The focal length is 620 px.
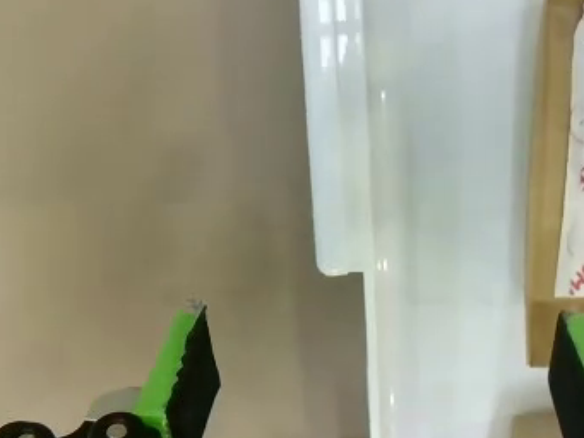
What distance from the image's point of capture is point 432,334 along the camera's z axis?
0.23 metres

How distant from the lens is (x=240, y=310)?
9.78 inches

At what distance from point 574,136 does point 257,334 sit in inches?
5.71

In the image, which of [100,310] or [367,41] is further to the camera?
[100,310]

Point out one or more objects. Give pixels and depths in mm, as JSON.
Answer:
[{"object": "cardboard box", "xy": [548, 168], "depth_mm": 203}]

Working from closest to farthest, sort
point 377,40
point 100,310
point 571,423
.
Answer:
1. point 571,423
2. point 377,40
3. point 100,310

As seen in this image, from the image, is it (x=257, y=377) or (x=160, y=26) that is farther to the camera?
(x=257, y=377)

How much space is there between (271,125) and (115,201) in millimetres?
70

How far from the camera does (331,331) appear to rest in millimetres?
246

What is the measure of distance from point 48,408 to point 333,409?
14.1cm

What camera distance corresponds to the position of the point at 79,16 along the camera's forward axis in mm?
213

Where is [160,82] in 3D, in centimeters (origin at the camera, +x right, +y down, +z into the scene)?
(-4.8, -4.9, 21.9)

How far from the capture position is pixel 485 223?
215mm

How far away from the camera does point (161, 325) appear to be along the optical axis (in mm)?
257

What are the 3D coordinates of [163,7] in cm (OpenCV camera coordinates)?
(-4.7, -7.4, 20.8)

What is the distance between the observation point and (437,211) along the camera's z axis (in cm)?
21.5

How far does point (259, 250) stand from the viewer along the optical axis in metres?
0.24

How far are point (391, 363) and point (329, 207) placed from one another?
3.10 inches
